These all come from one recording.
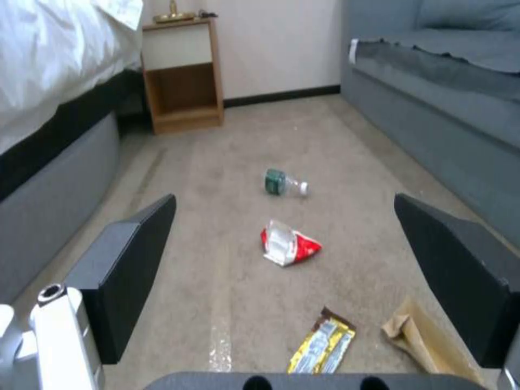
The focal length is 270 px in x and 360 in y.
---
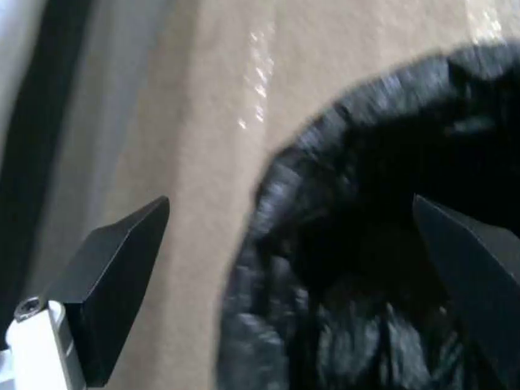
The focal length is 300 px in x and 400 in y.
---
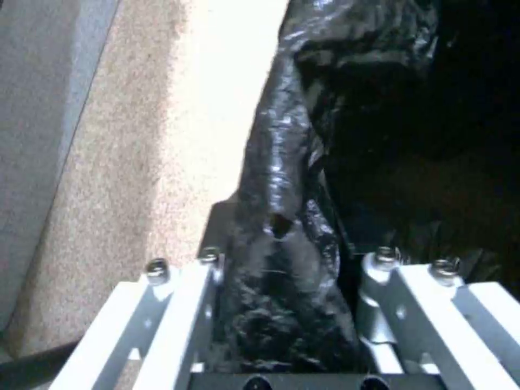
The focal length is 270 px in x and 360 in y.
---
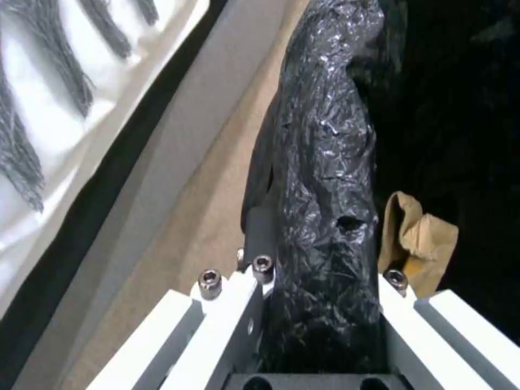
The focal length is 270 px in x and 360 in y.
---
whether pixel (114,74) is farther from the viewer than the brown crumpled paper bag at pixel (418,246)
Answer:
Yep
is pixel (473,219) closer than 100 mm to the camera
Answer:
Nope
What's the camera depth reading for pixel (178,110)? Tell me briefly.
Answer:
The picture puts pixel (178,110) at a depth of 519 mm.
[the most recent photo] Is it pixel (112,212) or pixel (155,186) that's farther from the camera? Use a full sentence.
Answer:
Between pixel (112,212) and pixel (155,186), the greater distance from the camera belongs to pixel (155,186).
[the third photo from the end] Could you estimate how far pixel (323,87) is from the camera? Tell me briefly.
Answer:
The depth of pixel (323,87) is 478 mm.
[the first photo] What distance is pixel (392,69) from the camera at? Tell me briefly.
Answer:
Pixel (392,69) appears at a camera distance of 1080 mm.
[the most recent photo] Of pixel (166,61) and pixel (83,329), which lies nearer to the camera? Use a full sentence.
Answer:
In the comparison between pixel (166,61) and pixel (83,329), the closer to the camera is pixel (166,61).
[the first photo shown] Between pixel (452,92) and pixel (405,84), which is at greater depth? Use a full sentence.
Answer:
Seen from the camera, of pixel (452,92) and pixel (405,84) the further one is pixel (405,84).
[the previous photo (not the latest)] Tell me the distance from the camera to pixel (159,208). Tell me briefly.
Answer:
The depth at pixel (159,208) is 405 mm.
